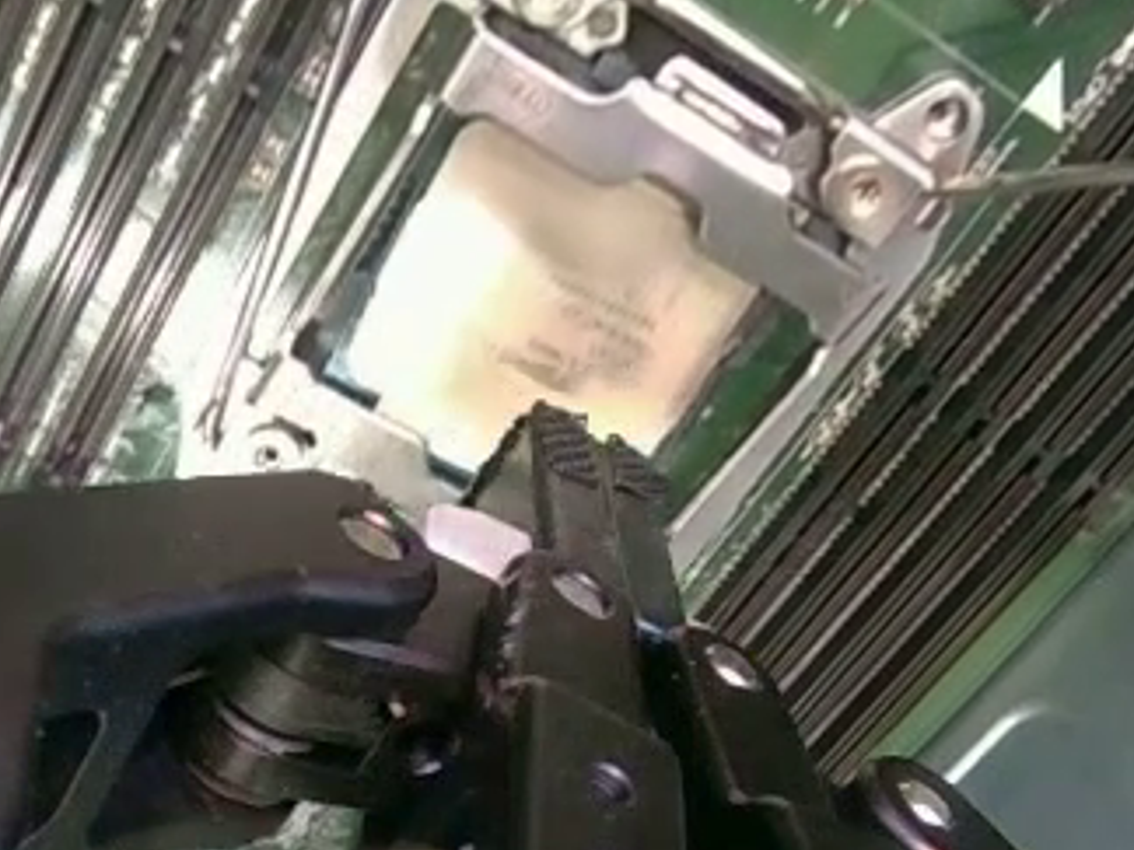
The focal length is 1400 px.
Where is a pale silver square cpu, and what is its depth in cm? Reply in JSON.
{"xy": [565, 327], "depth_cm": 17.8}
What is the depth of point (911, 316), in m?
0.184
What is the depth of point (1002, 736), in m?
0.211
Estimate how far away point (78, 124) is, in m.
0.170
